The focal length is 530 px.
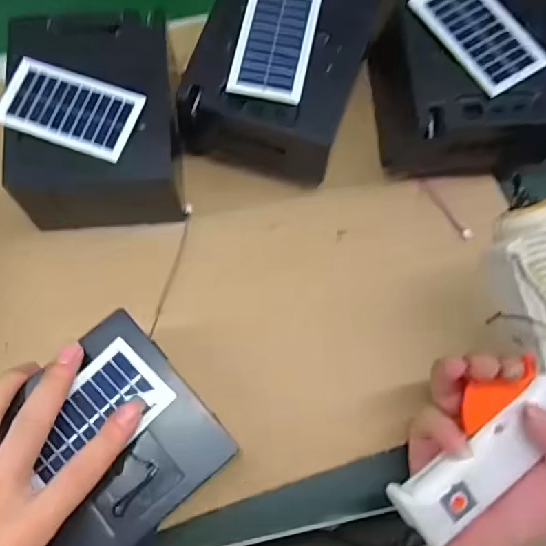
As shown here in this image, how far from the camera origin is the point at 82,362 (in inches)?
11.95

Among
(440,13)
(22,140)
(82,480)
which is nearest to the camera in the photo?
(82,480)

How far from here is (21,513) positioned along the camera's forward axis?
9.78 inches

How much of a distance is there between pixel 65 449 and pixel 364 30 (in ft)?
1.143

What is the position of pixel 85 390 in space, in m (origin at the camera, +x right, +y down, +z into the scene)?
(-0.112, 0.070, 0.301)

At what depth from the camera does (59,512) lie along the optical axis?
26.0cm

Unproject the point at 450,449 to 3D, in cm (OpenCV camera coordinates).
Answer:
(10.6, 10.7, 32.0)

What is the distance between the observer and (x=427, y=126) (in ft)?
1.267

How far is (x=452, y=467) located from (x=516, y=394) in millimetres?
61

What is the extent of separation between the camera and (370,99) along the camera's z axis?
463mm

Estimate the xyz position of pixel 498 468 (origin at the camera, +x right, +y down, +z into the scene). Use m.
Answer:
(0.136, 0.119, 0.323)

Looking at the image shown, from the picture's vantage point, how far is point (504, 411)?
32.7 cm

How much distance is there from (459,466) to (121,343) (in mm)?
215

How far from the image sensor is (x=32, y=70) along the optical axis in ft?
1.204

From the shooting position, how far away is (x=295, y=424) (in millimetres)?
459

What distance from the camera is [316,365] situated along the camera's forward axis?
46.1cm

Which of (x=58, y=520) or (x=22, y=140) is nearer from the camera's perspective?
(x=58, y=520)

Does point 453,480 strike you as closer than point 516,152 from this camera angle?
Yes

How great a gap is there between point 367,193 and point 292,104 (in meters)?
0.109

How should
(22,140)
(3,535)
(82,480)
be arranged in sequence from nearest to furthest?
(3,535)
(82,480)
(22,140)

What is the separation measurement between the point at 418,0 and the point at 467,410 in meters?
0.287

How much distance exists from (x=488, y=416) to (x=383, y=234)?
0.168m

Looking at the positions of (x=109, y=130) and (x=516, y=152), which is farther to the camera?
(x=516, y=152)
